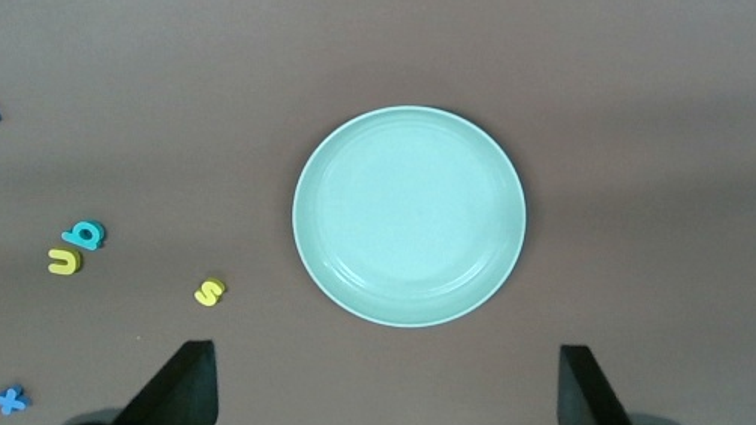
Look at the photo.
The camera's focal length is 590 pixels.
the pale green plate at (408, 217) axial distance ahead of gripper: 350 mm
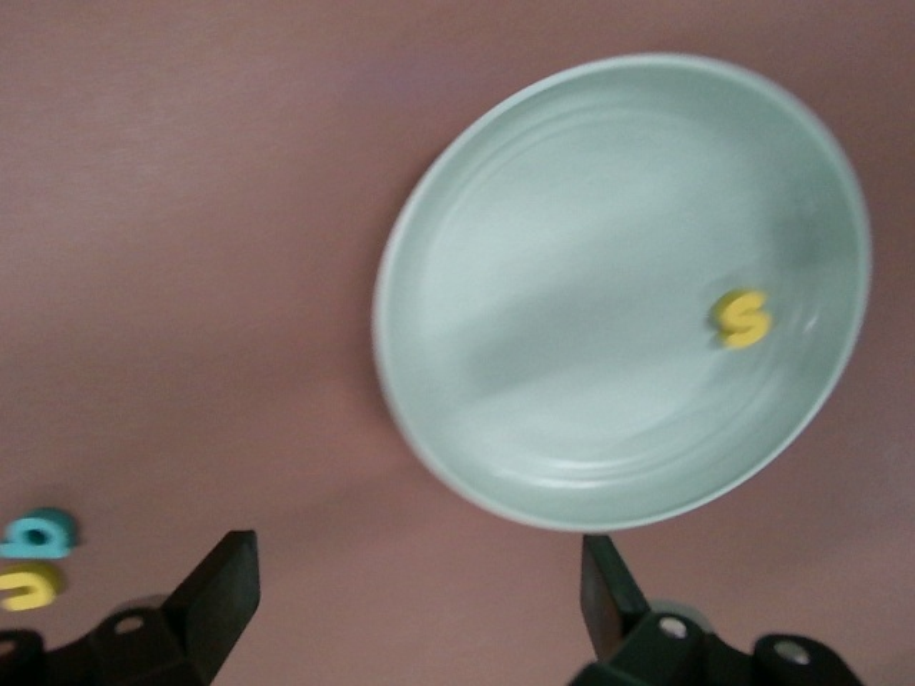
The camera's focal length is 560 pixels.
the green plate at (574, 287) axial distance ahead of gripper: 81 mm
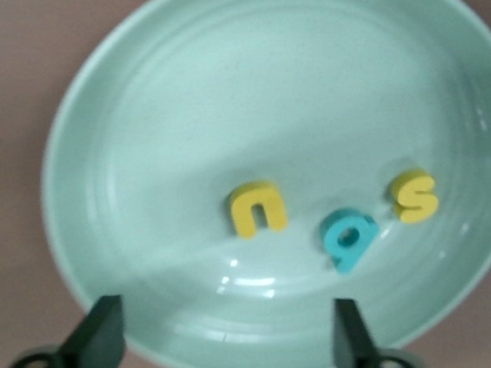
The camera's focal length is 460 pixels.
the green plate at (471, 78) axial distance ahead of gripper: 32 mm
